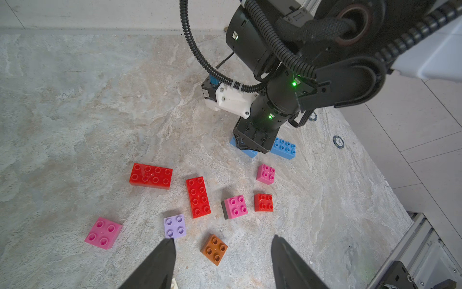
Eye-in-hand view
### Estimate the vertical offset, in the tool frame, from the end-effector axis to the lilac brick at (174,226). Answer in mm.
down 121 mm

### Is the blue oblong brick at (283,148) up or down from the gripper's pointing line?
down

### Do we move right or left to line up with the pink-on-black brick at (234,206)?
right

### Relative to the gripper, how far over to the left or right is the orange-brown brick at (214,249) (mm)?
left 15 mm

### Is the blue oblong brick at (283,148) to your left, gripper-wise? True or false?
false

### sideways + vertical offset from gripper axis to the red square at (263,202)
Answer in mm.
right 77 mm; down 140 mm

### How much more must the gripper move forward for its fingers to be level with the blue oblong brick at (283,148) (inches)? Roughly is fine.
11 in

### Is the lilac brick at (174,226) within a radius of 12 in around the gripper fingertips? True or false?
true

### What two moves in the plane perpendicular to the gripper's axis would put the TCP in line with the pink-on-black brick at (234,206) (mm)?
right 19 mm; down 125 mm

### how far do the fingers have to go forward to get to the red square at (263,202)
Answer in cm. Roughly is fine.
18 cm

